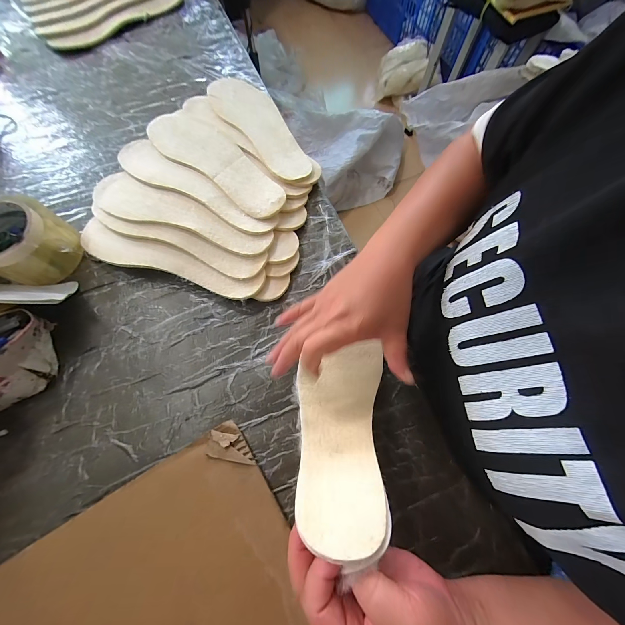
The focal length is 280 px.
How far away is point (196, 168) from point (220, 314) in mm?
220

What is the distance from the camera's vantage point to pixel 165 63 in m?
0.526

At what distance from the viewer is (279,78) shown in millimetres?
1442

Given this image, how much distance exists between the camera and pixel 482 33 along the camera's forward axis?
1204mm

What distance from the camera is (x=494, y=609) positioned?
0.662ft

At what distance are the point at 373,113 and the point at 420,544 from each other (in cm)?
156.6

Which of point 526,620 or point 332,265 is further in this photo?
point 332,265

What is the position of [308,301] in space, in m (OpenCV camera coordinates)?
(-0.005, -0.011, 0.300)

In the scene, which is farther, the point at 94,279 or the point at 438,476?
the point at 94,279

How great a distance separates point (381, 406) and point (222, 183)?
0.371m

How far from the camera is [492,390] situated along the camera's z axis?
8.26 inches

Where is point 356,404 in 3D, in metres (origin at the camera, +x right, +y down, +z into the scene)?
(0.047, 0.099, 0.300)

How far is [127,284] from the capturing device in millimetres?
388

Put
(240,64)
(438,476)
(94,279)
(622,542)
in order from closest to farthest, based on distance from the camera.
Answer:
1. (622,542)
2. (438,476)
3. (94,279)
4. (240,64)

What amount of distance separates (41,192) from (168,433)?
0.423m

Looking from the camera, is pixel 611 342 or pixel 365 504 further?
pixel 365 504

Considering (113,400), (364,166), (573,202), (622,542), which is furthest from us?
(364,166)

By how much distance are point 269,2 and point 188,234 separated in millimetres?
1993

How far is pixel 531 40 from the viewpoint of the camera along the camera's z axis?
1.005m

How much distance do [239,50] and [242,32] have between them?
1.352 meters

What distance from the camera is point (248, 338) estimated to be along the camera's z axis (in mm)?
364

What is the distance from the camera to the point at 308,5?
5.515 feet

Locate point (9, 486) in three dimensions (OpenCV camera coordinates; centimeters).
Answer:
(-33.3, 19.2, 30.7)
